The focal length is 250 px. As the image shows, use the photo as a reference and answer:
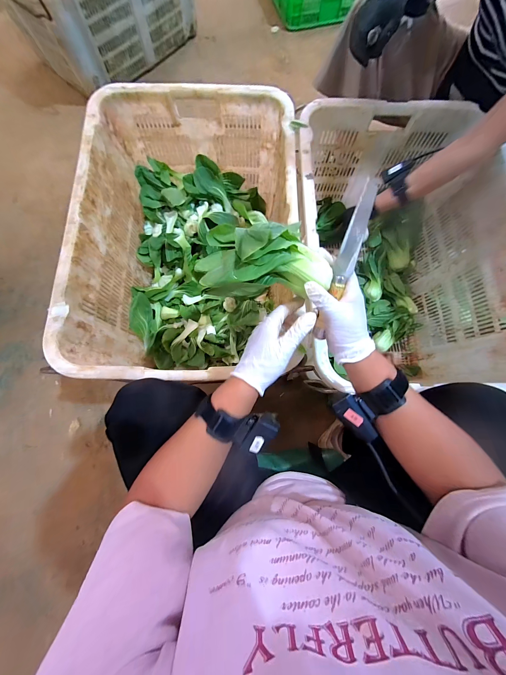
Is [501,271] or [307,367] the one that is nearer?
[307,367]

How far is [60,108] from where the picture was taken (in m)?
1.005

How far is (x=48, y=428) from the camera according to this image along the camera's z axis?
2.365ft

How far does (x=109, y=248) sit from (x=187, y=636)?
0.671 meters

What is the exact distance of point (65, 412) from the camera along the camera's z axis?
740mm

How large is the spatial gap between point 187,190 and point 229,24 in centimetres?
100.8

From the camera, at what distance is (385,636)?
16.6cm

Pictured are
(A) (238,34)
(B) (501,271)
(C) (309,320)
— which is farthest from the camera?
(A) (238,34)

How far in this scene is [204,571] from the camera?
22.4 cm

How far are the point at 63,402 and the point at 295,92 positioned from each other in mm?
1403

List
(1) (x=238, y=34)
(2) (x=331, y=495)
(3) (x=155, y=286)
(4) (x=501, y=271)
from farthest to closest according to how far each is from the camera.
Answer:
(1) (x=238, y=34), (3) (x=155, y=286), (4) (x=501, y=271), (2) (x=331, y=495)

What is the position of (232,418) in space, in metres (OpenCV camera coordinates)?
(-0.025, 0.101, 0.307)

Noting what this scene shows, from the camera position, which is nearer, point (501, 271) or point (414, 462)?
point (414, 462)

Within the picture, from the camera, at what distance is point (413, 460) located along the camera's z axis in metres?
0.310

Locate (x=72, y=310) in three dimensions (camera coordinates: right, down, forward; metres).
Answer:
(-0.345, -0.052, 0.471)

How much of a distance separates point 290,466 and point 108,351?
0.492 m

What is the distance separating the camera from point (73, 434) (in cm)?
71.6

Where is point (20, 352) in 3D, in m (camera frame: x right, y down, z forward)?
(-0.739, 0.047, 0.786)

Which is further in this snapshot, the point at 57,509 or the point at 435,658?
the point at 57,509

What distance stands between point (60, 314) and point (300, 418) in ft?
2.182

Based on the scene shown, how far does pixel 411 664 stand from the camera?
6.08 inches

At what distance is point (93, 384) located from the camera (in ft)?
2.529

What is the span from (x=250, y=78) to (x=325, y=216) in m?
0.796
